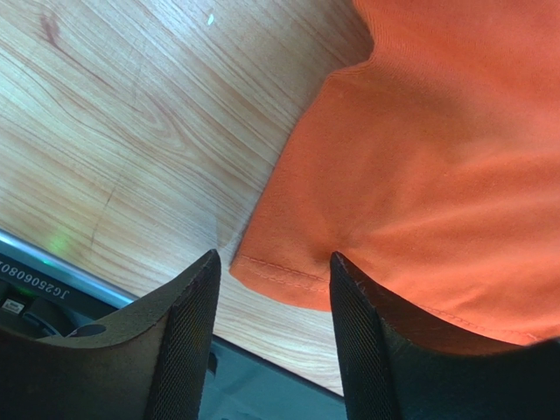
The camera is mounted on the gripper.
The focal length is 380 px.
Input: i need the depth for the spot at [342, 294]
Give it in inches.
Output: Maybe 4.6 in.
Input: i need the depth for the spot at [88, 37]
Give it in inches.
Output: Maybe 4.3 in.
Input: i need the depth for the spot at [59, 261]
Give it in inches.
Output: Maybe 6.4 in.
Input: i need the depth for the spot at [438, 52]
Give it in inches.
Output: Maybe 4.2 in.
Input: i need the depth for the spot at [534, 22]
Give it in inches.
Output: Maybe 4.1 in.
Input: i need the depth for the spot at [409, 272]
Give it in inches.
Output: Maybe 6.1 in.
